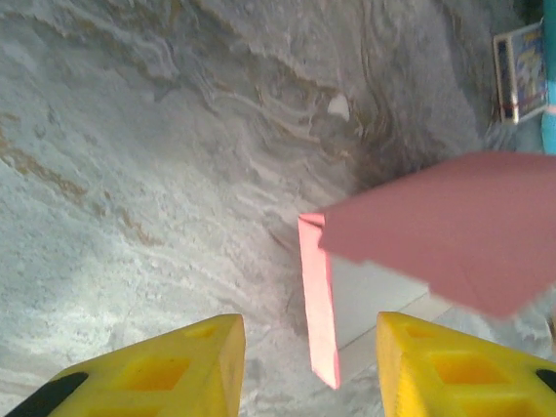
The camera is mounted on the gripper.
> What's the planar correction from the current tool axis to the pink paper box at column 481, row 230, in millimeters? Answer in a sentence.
It's 83 millimeters to the right and 24 millimeters down in the gripper's frame.
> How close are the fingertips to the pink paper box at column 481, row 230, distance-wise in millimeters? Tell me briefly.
Around 123 millimeters, I'd say.
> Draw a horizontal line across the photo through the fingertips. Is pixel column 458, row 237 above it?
Yes.
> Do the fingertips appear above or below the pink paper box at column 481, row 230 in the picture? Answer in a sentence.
In the picture, the fingertips are below the pink paper box at column 481, row 230.
